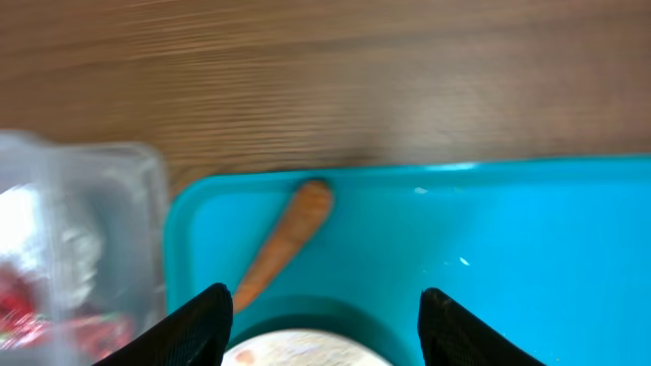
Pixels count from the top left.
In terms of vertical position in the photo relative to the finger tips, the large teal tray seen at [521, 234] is further up.
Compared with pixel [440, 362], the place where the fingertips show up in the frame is higher.
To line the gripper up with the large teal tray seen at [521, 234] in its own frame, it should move 13.2cm right and 5.6cm down.
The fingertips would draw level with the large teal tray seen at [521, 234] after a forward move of 11.3cm.
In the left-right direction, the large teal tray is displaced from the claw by 13.2cm right.
